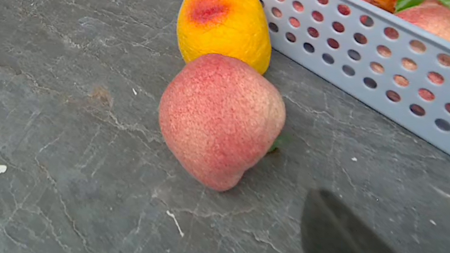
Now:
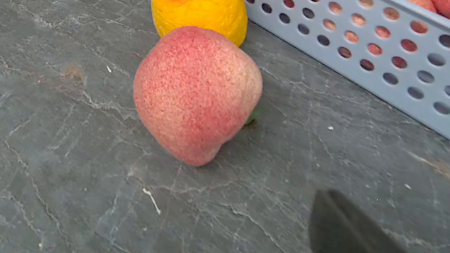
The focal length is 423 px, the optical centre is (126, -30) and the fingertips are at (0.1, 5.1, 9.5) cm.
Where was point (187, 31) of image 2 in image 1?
[212, 59]
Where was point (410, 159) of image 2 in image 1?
[435, 195]
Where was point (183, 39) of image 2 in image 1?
[208, 67]
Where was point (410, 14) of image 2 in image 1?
out of view
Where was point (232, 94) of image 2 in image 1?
[255, 122]
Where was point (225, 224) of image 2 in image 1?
[247, 251]
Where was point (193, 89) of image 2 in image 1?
[218, 116]
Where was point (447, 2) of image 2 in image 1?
out of view
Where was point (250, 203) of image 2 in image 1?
[272, 231]
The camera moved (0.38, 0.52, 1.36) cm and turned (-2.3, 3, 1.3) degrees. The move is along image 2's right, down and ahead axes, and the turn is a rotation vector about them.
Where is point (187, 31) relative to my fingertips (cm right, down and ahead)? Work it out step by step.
Match in image 1: (212, 59)
Lens distortion: small
Corrected for the turn = (212, 59) rotated by (2.3, -3, -1.3) degrees = (190, 39)
Disparity in y = 39 - 31 = 8 px, too small to triangulate
Estimated depth ≈ 23.9 cm
Right of the camera ≈ 3.4 cm
Down from the camera ≈ 3.2 cm
Offset = (right, down, depth) - fingertips = (3.4, 3.2, 23.9) - (0.1, 5.1, 9.5) = (3.3, -1.9, 14.4) cm
Between the fingers? no
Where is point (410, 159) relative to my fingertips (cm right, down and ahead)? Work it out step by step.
Match in image 1: (435, 195)
Lens distortion: small
Corrected for the turn = (435, 195) rotated by (2.3, -3, -1.3) degrees = (401, 160)
Disparity in x = 401 - 410 = -9 px, too small to triangulate
Estimated depth ≈ 25.5 cm
Right of the camera ≈ 17.1 cm
Down from the camera ≈ 10.7 cm
Offset = (right, down, depth) - fingertips = (17.1, 10.7, 25.5) - (0.1, 5.1, 9.5) = (17.0, 5.6, 16.0) cm
Between the fingers? no
